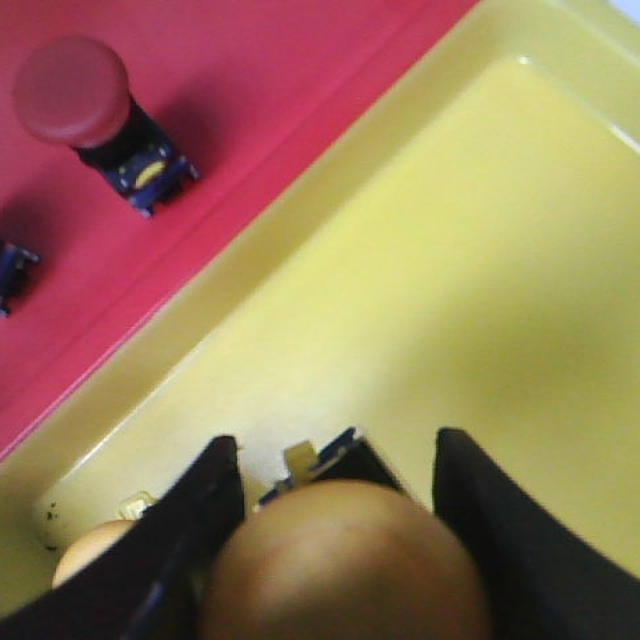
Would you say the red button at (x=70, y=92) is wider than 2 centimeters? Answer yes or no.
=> yes
